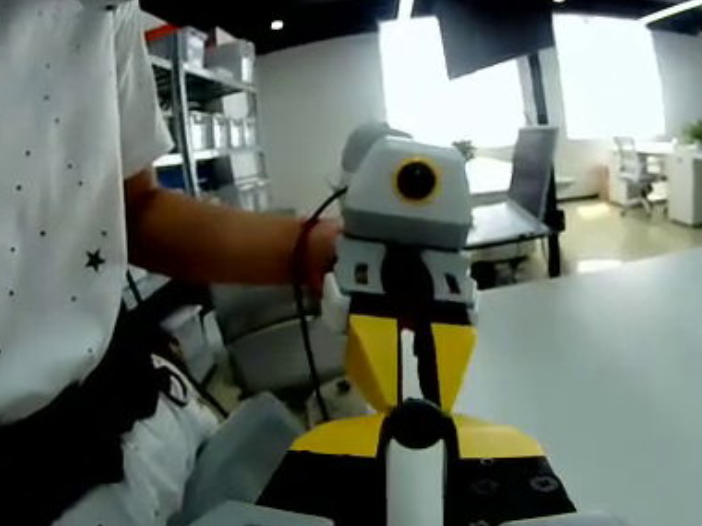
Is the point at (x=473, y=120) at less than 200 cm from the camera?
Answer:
No.
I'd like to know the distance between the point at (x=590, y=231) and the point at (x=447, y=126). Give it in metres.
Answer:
About 2.037 m.
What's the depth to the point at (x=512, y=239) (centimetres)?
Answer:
I'd estimate 85.2 cm.
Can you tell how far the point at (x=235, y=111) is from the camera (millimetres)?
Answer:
I'd estimate 3293 mm.
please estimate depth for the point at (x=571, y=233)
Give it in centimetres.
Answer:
336.9 cm or so.
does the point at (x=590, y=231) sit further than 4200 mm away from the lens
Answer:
No.
